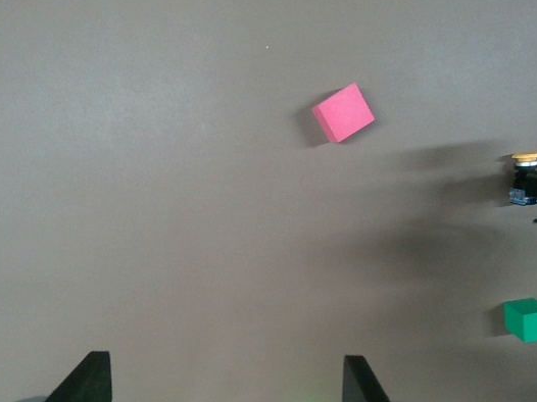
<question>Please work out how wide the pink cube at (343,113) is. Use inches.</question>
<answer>2.6 inches</answer>
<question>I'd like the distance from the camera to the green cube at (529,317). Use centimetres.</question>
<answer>62.1 centimetres</answer>
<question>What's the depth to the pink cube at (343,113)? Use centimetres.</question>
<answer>54.6 centimetres</answer>
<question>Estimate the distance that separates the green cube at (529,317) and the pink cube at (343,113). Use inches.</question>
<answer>17.3 inches</answer>
